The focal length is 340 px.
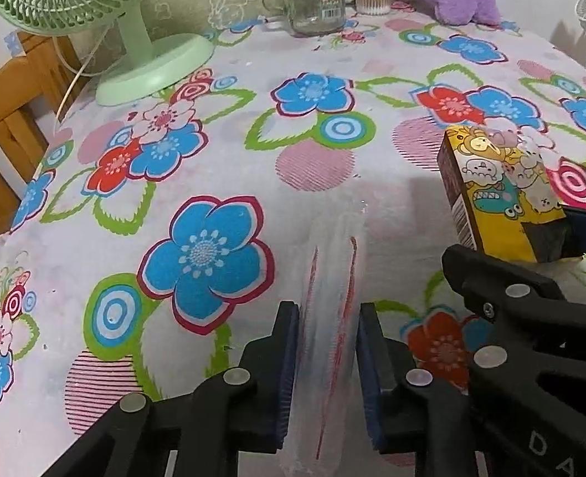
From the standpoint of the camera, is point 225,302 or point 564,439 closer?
point 564,439

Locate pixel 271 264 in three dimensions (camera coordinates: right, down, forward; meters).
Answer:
(-0.012, 0.014, 0.184)

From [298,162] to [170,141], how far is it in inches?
4.86

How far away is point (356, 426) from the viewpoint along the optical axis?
128 millimetres

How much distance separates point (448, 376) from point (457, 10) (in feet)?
1.530

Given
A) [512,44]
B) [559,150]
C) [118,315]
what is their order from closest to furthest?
1. [118,315]
2. [559,150]
3. [512,44]

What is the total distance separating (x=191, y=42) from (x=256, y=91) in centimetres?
17.2

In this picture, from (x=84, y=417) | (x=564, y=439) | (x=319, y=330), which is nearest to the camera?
(x=564, y=439)

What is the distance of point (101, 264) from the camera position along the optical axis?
203 mm

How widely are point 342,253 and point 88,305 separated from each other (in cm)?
16.7

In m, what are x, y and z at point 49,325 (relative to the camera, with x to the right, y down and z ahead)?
(-0.163, 0.059, 0.179)

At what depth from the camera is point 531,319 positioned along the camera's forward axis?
60 mm

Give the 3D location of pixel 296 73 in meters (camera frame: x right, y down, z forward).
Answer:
(0.001, -0.165, 0.315)

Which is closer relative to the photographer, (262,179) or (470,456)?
(470,456)

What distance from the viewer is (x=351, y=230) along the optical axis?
11.9 cm

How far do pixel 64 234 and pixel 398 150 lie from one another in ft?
0.860

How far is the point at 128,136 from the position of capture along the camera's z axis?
297 mm

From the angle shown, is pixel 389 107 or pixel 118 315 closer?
pixel 118 315

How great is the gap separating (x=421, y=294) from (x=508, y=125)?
176 millimetres

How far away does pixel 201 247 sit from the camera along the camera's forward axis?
19.8cm

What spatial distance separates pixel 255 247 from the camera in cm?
19.2

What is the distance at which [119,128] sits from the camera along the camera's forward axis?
1.014 ft

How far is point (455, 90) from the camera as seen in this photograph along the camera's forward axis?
0.265 meters
